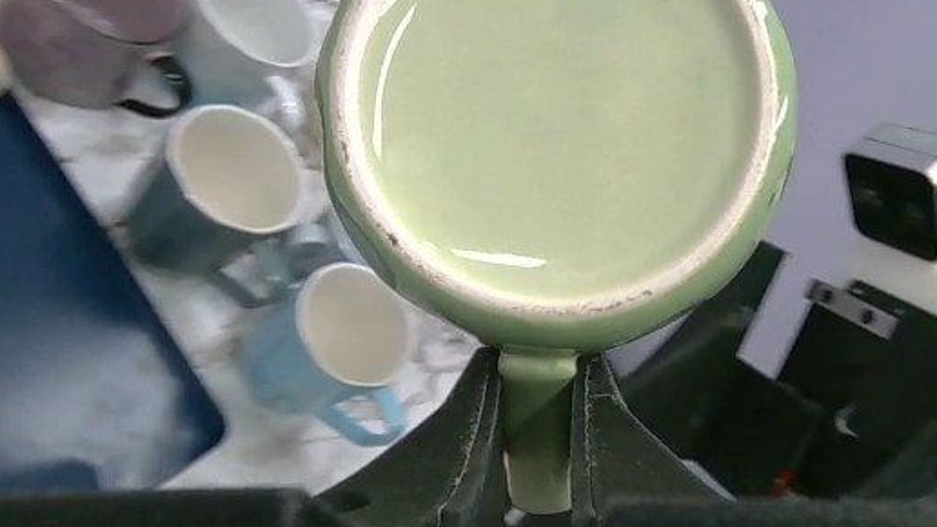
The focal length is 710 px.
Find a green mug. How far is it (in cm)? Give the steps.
Position in the image: (556, 79)
Opposite edges: (383, 276), (781, 29)
Apparent size = √((781 - 383)² + (276 - 29)²) = 468 px
Real size ≈ 7.6 cm
Depth = focal length · real size / apparent size = 710 · 7.6 / 468 = 11.5 cm
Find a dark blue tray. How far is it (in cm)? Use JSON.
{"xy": [100, 407], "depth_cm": 41.8}
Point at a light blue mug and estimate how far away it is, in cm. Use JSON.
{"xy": [335, 344], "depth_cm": 45.2}
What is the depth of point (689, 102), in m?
0.115
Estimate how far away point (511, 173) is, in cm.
11.5
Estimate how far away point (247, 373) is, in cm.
47.7
